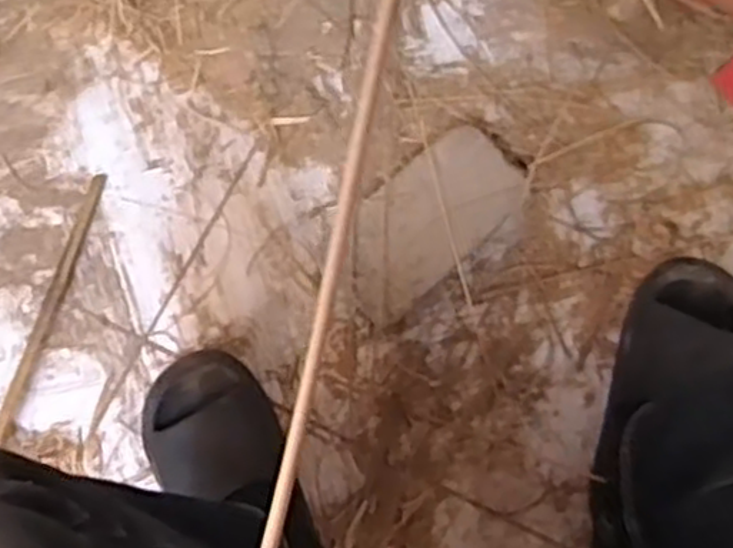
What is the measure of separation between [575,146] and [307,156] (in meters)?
0.28

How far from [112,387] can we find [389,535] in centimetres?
31.1

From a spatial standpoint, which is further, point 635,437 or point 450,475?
point 450,475

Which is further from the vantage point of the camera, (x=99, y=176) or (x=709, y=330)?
(x=99, y=176)

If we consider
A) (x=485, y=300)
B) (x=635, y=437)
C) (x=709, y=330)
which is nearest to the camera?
(x=635, y=437)

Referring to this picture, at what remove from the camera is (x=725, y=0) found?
33.9 centimetres

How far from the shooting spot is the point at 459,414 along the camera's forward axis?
0.90 metres

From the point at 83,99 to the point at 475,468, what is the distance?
1.868 feet

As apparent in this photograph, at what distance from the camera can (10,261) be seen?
0.97m

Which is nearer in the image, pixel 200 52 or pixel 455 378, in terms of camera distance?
pixel 455 378

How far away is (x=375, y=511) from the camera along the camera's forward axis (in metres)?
0.89

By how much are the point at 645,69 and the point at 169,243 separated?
0.54m

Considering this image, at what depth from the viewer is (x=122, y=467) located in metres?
0.91

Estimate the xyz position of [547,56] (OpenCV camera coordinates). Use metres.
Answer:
(0.202, -0.242, 0.983)

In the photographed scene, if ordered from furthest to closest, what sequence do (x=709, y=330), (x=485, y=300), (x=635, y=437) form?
(x=485, y=300), (x=709, y=330), (x=635, y=437)

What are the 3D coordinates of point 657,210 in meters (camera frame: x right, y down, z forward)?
(0.307, -0.067, 0.929)

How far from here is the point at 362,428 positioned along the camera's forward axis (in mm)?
905

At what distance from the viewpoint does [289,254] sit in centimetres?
94.6

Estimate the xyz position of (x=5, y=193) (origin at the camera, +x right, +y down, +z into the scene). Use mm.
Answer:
(-374, -85, 982)

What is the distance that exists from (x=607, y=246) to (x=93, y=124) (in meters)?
0.56

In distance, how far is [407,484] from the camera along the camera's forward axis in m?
0.89

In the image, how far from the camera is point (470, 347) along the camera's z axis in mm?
906

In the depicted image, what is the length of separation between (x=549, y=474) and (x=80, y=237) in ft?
1.75
